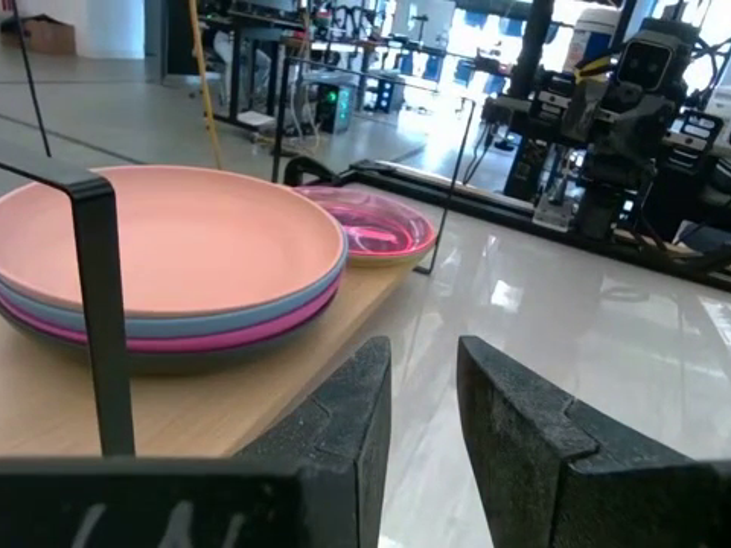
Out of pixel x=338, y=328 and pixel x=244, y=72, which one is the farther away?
pixel x=244, y=72
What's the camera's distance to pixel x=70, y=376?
~24.8 cm
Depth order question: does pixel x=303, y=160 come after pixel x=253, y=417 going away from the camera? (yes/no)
yes
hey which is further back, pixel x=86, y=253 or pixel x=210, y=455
pixel x=210, y=455
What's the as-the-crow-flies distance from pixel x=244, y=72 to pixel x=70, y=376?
~403.8 cm
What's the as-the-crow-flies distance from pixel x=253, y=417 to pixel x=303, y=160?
~53.6 cm
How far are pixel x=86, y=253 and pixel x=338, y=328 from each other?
~21.4 cm
